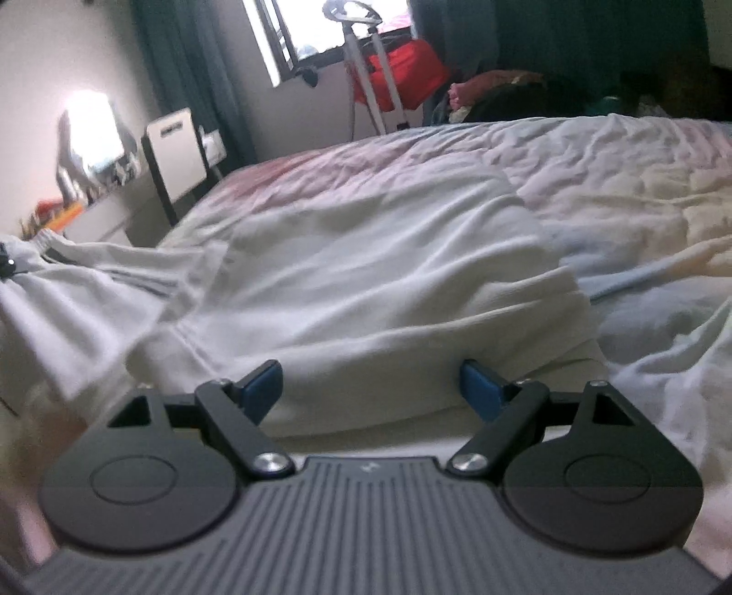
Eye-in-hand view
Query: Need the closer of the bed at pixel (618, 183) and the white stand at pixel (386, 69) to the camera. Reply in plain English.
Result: Of the bed at pixel (618, 183) and the white stand at pixel (386, 69), the shallower in depth is the bed.
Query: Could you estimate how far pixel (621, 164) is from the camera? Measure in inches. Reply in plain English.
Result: The camera is separated from pixel (621, 164) by 12.4 inches.
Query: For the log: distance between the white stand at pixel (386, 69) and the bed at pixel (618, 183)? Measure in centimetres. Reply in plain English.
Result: The real-world distance between the white stand at pixel (386, 69) and the bed at pixel (618, 183) is approximately 105.9 centimetres.
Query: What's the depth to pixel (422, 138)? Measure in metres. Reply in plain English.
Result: Seen from the camera, pixel (422, 138) lies at a depth of 0.524 metres.
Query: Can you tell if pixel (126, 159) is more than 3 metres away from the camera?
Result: No
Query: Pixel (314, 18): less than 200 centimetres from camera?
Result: Yes
